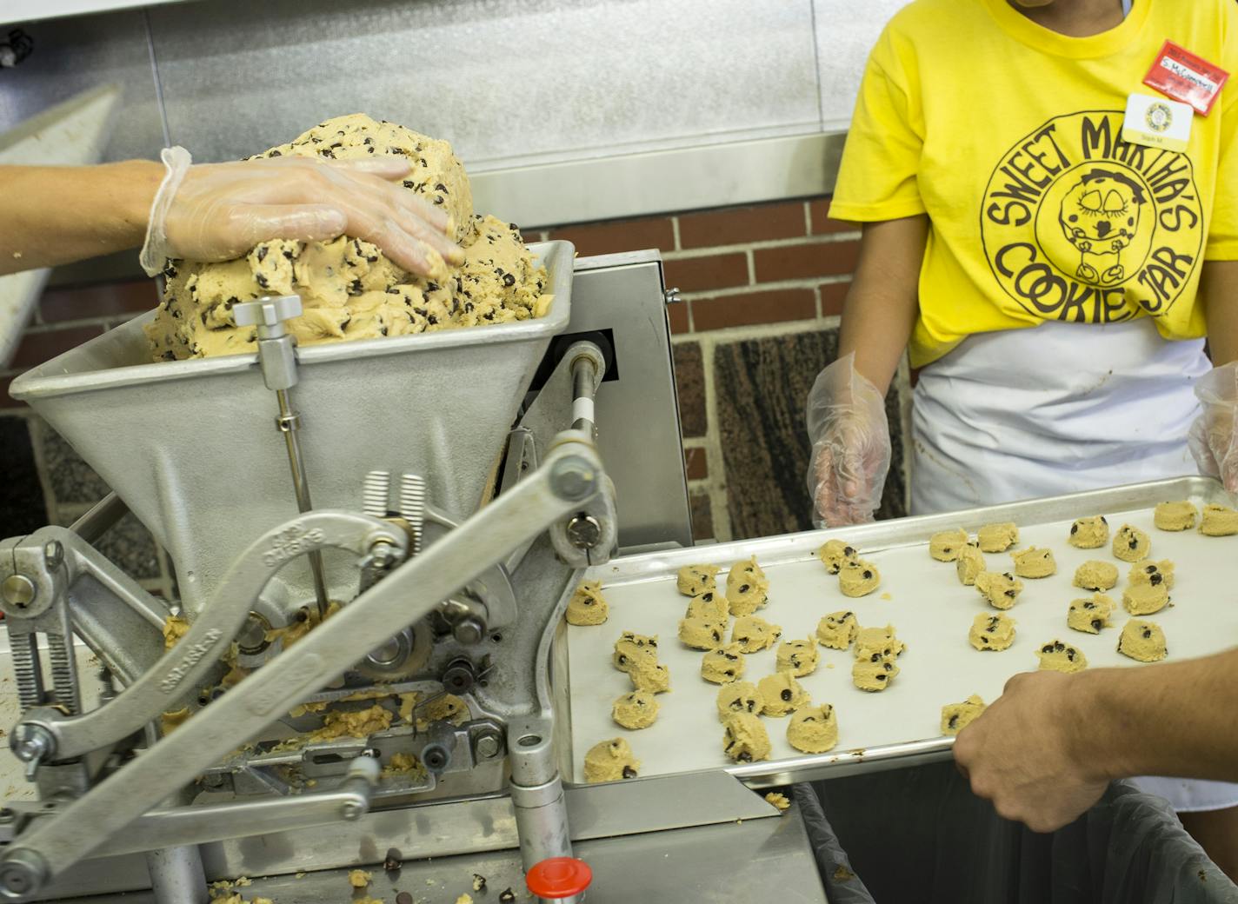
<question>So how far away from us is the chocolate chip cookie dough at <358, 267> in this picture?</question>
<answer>44.3 inches</answer>
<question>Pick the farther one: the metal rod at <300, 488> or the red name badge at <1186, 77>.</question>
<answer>the red name badge</answer>
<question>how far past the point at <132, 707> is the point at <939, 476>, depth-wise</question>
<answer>35.2 inches</answer>
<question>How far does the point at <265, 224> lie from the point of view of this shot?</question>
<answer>42.7 inches</answer>
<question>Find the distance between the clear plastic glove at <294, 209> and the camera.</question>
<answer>43.1 inches</answer>
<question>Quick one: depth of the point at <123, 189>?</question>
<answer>44.7 inches</answer>
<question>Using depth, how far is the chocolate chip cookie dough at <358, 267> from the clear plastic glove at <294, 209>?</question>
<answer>2.3 inches</answer>
